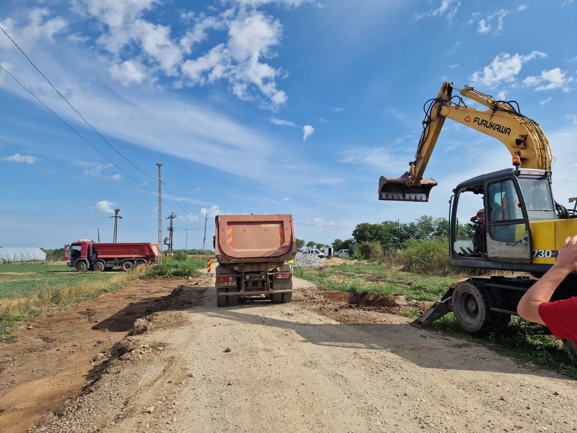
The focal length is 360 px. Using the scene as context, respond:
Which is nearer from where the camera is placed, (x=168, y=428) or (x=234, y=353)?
(x=168, y=428)

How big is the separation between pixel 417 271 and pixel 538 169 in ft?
57.2

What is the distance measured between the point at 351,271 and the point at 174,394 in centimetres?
2102

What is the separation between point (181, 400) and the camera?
4156 mm

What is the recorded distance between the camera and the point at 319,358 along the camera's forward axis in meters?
5.64

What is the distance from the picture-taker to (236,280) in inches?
432

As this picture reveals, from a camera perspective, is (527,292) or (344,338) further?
(344,338)

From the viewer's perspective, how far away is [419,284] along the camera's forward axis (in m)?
14.6

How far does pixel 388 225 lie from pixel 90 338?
6004 cm

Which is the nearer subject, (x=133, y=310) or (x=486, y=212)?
(x=486, y=212)

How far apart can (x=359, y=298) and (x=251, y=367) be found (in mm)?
8669

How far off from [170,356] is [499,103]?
8.14 m

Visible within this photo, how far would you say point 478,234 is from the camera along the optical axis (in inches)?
285

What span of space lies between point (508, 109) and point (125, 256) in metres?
33.3

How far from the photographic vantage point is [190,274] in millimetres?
27062

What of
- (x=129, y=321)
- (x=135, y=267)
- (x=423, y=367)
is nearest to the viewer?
(x=423, y=367)

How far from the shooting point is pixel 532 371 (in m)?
4.99

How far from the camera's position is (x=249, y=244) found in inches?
440

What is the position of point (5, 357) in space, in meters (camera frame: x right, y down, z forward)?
(-5.87, 2.93, 7.42)

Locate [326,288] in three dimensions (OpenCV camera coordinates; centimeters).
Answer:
(172, 327, 1627)

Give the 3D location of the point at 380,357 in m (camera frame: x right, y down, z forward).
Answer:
(1.43, 2.20, 5.58)

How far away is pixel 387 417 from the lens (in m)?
3.68

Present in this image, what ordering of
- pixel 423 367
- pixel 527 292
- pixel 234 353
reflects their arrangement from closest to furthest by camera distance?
pixel 527 292, pixel 423 367, pixel 234 353
